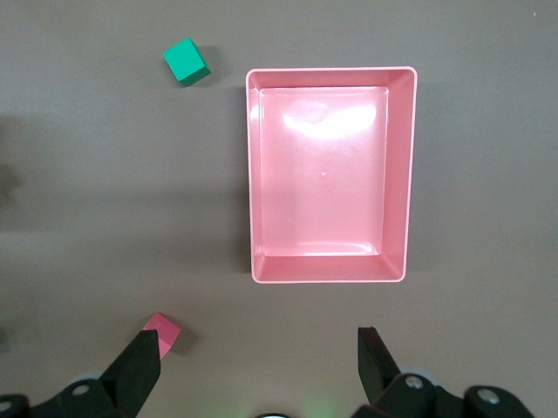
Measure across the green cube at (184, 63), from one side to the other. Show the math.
True span ≈ 5.0 cm
Opposite edges: (173, 71), (200, 54)
Span in pixels = sqrt((200 - 173)^2 + (71 - 54)^2) = 32 px
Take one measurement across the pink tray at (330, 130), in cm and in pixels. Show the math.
True span ≈ 32.5 cm
Opposite edges: (331, 69), (334, 281)
Span in pixels = sqrt((334 - 331)^2 + (281 - 69)^2) = 212 px
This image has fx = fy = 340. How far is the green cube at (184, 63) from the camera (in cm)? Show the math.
Depth = focal length * true span / span in pixels = 340 * 5.0 / 32 = 53.1 cm
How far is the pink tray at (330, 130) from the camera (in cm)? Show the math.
Depth = focal length * true span / span in pixels = 340 * 32.5 / 212 = 52.1 cm
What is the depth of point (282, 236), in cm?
62.3
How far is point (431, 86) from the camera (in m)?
0.559
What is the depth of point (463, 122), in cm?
56.9
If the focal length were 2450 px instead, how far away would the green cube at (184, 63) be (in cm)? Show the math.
Depth = focal length * true span / span in pixels = 2450 * 5.0 / 32 = 382.8 cm
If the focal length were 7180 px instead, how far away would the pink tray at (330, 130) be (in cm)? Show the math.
Depth = focal length * true span / span in pixels = 7180 * 32.5 / 212 = 1100.7 cm
